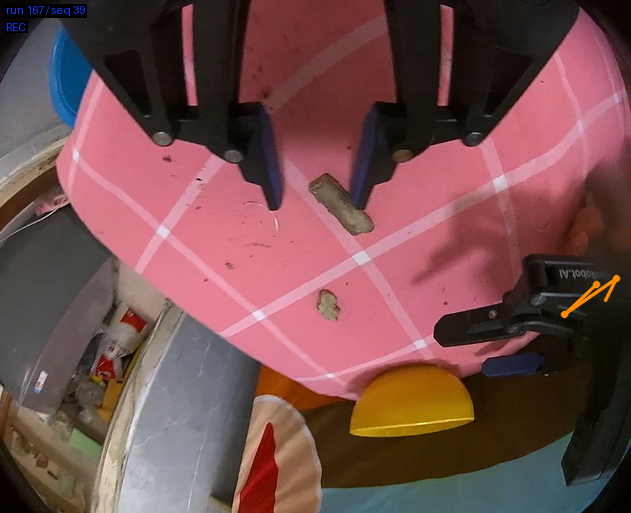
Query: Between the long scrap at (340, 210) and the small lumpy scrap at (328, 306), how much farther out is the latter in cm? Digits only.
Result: 5.4
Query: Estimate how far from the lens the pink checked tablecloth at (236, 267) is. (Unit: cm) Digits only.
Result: 16.9
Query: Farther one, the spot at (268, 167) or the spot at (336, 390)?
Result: spot at (336, 390)
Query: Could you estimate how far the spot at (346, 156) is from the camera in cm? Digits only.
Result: 11.4
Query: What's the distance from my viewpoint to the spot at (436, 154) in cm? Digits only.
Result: 10.6
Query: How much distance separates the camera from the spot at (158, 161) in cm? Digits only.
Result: 11.6
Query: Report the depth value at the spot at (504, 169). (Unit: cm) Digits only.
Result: 10.0
